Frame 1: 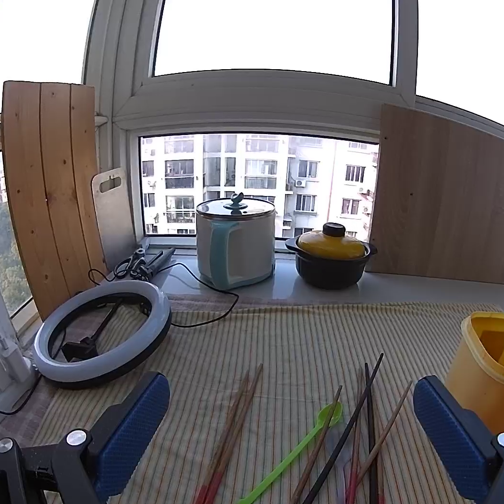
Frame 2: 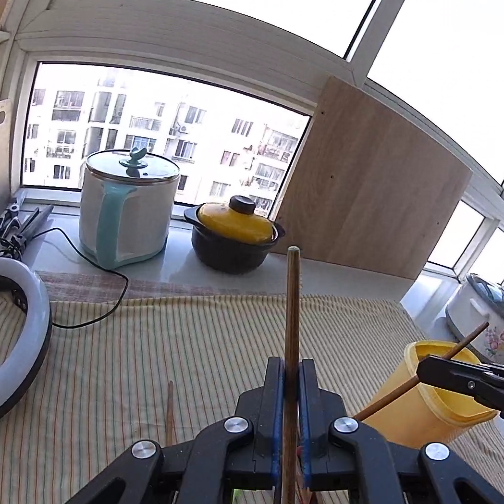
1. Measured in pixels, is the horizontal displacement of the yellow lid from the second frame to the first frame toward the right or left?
right
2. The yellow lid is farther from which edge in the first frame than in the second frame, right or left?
left
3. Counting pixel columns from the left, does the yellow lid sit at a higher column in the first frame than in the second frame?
yes
